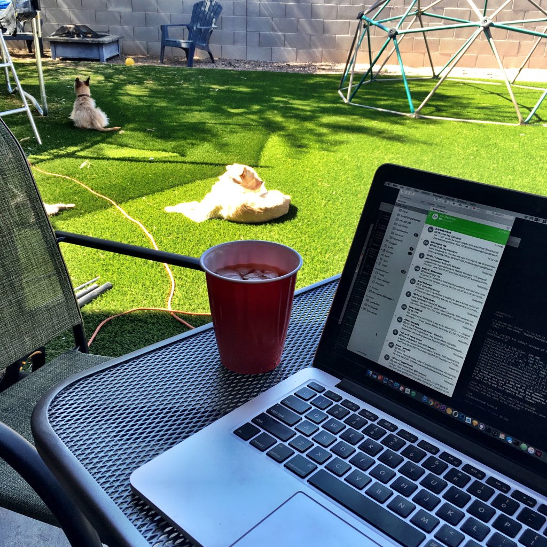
Straight-line distance, the keyboard key @ (273, 427) to the red plastic cup @ (251, 303): 10.9 cm.
The spot at pixel (383, 227) sits 73.2 cm from the camera.
Looking through the camera, the keyboard key @ (273, 427) is about 69.5 cm away.
